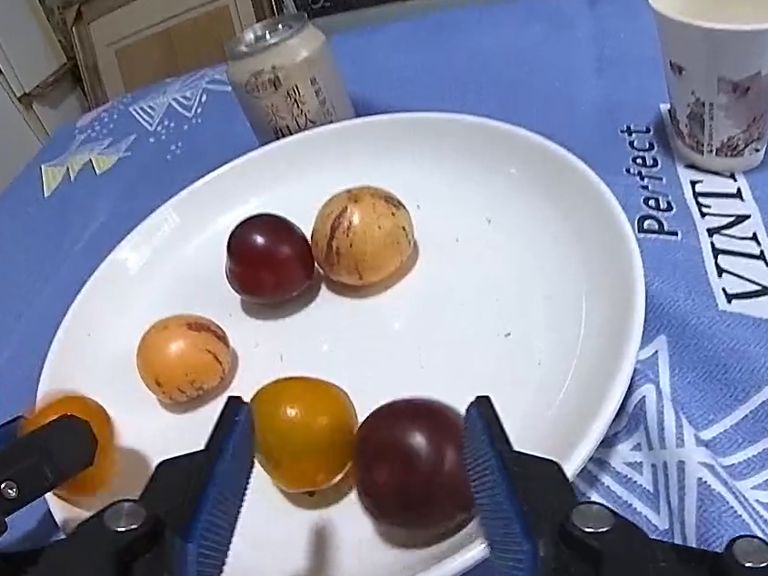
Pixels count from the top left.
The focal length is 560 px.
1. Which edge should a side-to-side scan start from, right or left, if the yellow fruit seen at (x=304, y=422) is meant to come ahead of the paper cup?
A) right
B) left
B
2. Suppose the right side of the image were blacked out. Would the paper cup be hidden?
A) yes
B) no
A
